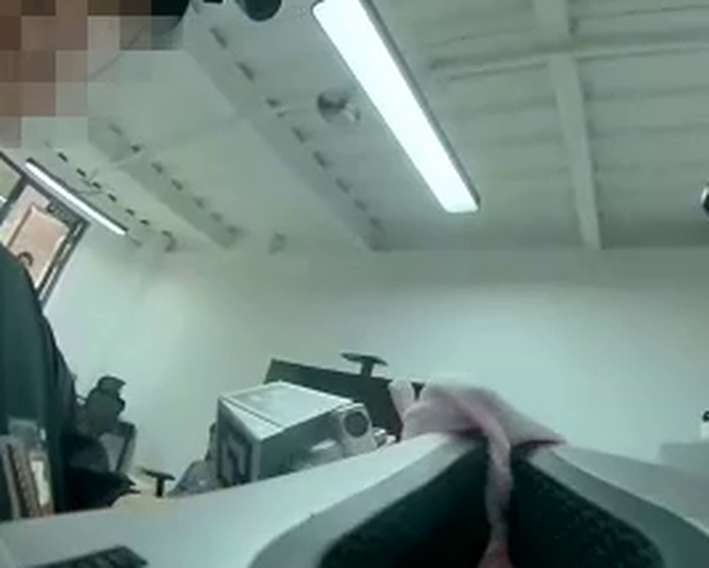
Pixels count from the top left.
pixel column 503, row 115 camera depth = 171.2 cm.
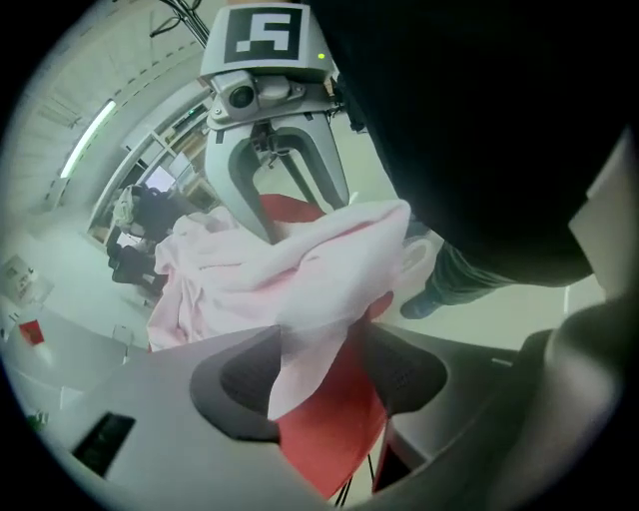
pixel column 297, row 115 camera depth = 9.4 cm.
